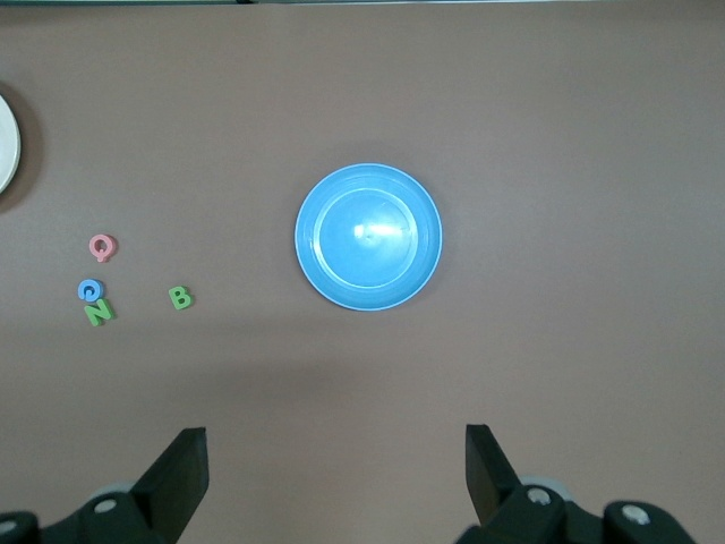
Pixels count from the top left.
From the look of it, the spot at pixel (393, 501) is 623 mm from the camera.
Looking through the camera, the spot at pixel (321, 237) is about 605 mm away.
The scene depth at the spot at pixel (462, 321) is 616 mm.
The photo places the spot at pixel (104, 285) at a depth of 619 mm.
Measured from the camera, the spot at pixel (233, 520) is 625 mm away.
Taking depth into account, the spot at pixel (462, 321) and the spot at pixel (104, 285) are 510 mm apart.
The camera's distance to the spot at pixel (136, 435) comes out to 624 mm.
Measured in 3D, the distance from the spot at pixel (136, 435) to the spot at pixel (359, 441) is 321 mm.
